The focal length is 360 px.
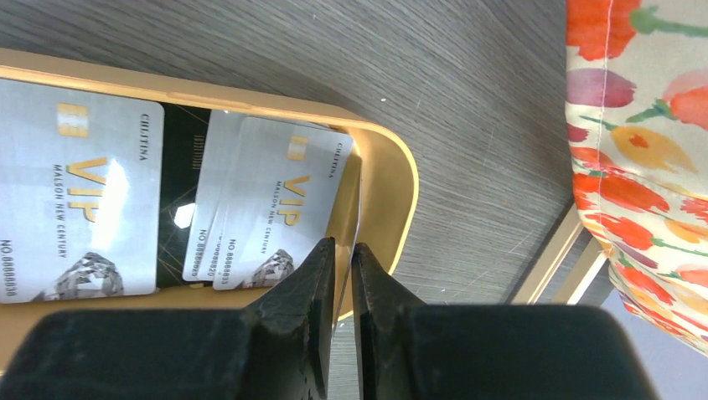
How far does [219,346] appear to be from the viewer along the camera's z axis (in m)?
0.032

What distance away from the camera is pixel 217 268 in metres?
0.169

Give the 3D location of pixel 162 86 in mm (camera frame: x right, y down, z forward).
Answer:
(-60, -35, 112)

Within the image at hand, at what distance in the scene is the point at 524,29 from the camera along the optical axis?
0.211 metres

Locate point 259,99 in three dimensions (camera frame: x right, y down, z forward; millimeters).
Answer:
(-36, -38, 136)

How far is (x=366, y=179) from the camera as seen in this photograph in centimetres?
18.9

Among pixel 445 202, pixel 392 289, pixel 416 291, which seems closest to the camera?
pixel 392 289

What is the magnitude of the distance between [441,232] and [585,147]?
4.42 inches

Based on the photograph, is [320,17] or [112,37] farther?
[320,17]

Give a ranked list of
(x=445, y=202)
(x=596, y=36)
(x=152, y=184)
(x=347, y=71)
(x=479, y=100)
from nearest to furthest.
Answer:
1. (x=596, y=36)
2. (x=152, y=184)
3. (x=347, y=71)
4. (x=479, y=100)
5. (x=445, y=202)

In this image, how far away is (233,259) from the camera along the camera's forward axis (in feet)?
0.561

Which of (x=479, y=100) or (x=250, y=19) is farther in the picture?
(x=479, y=100)

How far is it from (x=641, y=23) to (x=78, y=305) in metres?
0.219

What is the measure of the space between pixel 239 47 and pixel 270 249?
0.093 meters

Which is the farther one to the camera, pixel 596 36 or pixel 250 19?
pixel 250 19

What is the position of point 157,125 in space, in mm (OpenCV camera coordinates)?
(-74, -28, 134)

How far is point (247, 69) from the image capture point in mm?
153

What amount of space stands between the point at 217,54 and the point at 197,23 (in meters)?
0.013

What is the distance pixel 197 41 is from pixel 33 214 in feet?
0.287

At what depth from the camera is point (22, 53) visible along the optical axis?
111 mm

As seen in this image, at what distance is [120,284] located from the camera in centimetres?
15.2

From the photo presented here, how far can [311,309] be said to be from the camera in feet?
0.260

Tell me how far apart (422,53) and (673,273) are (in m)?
0.193
